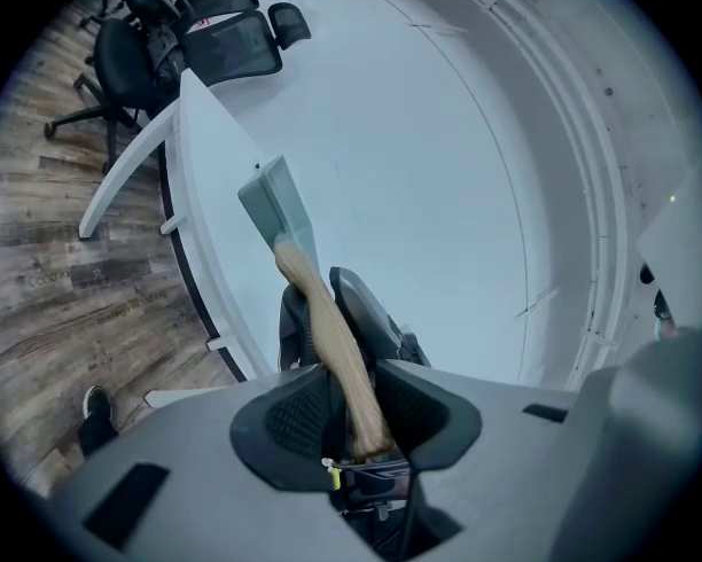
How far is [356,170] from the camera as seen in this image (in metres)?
0.789

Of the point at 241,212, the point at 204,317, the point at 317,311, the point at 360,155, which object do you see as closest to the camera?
the point at 317,311

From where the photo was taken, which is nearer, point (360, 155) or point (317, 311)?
point (317, 311)

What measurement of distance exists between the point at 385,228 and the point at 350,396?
0.853m

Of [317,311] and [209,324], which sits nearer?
[317,311]

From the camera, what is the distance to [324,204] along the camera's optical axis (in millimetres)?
815

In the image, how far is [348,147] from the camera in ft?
2.506

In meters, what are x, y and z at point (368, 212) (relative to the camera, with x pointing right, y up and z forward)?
(0.089, 0.343, 0.832)

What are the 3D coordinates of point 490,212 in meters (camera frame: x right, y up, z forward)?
(0.861, 0.421, 0.860)

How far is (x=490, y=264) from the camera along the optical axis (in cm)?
91.8

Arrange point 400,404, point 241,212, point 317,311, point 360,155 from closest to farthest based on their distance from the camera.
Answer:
point 400,404, point 317,311, point 241,212, point 360,155

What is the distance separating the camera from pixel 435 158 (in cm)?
79.1

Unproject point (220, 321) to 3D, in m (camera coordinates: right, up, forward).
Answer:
(-0.786, -0.248, 0.890)

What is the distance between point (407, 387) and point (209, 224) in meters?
0.358

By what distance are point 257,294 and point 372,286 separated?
635 mm

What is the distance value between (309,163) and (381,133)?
1.388ft

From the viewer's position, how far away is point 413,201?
2.724ft

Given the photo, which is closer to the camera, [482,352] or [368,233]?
[368,233]

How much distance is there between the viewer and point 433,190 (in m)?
0.824

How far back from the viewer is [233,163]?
379 mm

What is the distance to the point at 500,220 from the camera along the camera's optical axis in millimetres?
872

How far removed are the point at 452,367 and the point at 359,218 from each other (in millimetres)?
1153

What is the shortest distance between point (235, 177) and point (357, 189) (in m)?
0.578
